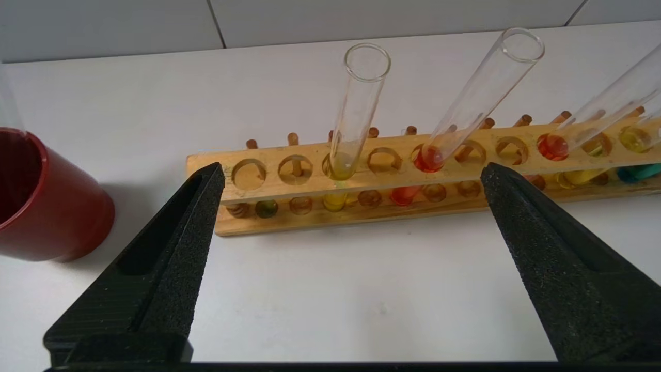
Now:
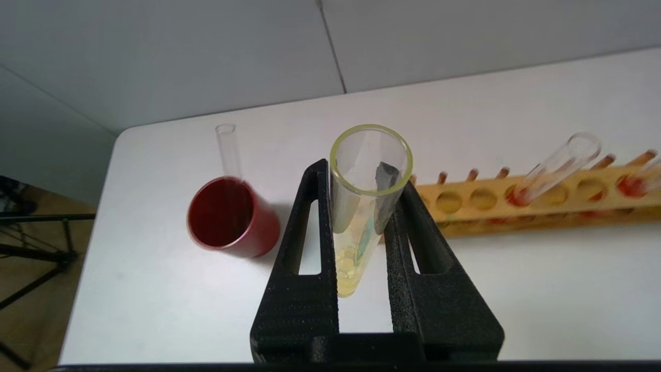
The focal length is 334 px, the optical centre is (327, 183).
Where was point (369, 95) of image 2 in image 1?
[256, 52]
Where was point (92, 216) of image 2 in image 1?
out of view
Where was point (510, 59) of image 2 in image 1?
[418, 21]
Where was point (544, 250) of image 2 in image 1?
[456, 236]
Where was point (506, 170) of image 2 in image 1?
[413, 130]
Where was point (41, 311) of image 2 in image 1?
out of view
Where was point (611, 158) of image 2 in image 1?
[529, 118]
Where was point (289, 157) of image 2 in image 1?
[143, 123]
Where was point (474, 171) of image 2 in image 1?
[374, 129]
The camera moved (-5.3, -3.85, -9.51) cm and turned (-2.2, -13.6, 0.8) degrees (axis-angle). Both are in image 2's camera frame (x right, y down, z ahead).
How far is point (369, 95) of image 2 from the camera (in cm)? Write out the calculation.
Same point in image 1: (256, 52)
Lens distortion: small
Without the rotation = (256, 52) rotated by (2.2, 13.6, -0.8) degrees = (334, 41)
Disparity in y = 41 − 95 = -54 px
Pixels from centre = 41 − 183 = -142 px
Depth = (focal length × move down − pixels from centre × move ahead) ÷ disparity = (334 × (-3.85) − (-142) × (-9.51)) ÷ (-54) = (-1285.9 − 1350.42) ÷ (-54) = -2636.32 ÷ (-54) = 48.8 cm
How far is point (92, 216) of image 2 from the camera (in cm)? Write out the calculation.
Same point in image 1: out of view, so can't triangulate
Depth ≈ 126.6 cm
